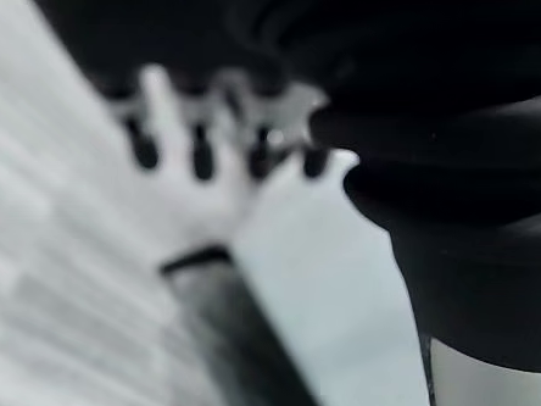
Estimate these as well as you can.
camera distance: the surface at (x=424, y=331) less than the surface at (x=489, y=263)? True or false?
False
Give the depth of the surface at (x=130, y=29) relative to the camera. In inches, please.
3.5 inches
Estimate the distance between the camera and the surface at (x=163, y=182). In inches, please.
31.4 inches
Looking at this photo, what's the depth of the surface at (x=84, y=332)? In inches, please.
15.8 inches
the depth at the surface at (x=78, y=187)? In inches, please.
21.5 inches
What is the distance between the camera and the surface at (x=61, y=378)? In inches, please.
13.6 inches
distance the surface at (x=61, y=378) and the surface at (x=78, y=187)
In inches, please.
11.4 inches
